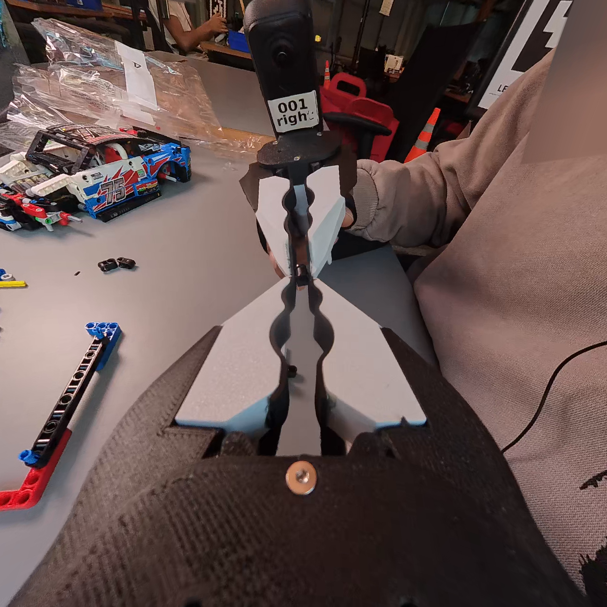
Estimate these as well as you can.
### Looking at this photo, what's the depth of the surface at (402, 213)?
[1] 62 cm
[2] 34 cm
2

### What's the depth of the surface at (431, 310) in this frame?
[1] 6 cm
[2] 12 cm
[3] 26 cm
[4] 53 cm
3

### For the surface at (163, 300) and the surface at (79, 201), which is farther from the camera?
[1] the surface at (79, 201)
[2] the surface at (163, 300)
1

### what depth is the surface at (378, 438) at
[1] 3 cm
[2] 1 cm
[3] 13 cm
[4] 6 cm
4

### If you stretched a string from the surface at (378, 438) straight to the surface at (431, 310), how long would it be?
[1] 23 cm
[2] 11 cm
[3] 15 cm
1

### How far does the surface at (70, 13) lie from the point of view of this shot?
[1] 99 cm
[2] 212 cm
2

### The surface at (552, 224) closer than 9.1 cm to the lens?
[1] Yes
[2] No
2

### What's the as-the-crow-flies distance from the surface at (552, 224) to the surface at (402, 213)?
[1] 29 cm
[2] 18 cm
2

